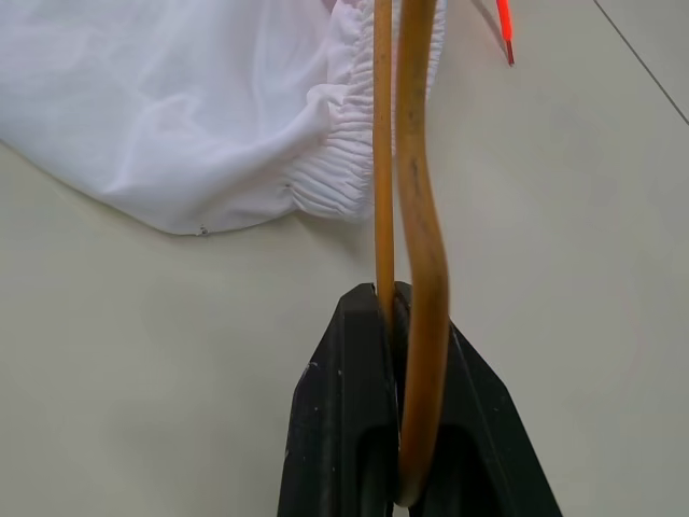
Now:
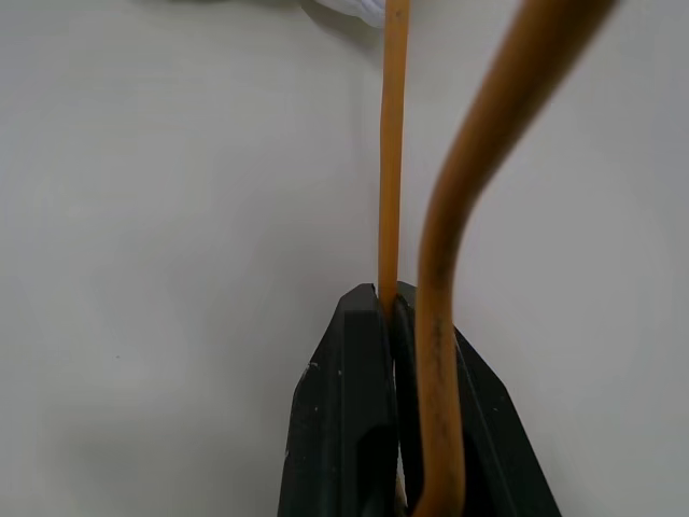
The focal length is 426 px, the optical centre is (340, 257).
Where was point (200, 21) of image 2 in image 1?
[221, 238]
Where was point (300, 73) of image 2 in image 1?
[299, 272]
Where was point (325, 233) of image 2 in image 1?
hidden
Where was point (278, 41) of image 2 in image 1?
[280, 248]
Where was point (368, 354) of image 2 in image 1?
on the gripper
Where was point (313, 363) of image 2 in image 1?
on the gripper
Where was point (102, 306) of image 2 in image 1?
[147, 482]
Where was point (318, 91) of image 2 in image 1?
[313, 286]
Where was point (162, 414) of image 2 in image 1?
out of view
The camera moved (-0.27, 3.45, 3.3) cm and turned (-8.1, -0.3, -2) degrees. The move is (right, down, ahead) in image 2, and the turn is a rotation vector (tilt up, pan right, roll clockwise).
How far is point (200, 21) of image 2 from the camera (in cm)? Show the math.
Same point in image 1: (221, 238)
Lens distortion: small
With the camera's turn undone = (221, 238) rotated by (8.1, 0.3, 2) degrees = (223, 173)
Shift in y = 173 − 21 = 152 px
Pixels from centre = 173 − 257 = -84 px
Depth = (focal length × move down − pixels from centre × move ahead) ÷ shift = (426 × 3.45 − (-84) × 3.3) ÷ 152 = (1469.7 − (-277.2)) ÷ 152 = 1746.9 ÷ 152 = 11.5 cm
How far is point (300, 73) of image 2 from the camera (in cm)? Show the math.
Same point in image 1: (299, 272)
Lens distortion: small
With the camera's turn undone = (299, 272) rotated by (8.1, 0.3, 2) degrees = (302, 210)
Shift in y = 210 − 73 = 137 px
Pixels from centre = 210 − 257 = -47 px
Depth = (focal length × move down − pixels from centre × move ahead) ÷ shift = (426 × 3.45 − (-47) × 3.3) ÷ 137 = (1469.7 − (-155.1)) ÷ 137 = 1624.8 ÷ 137 = 11.9 cm
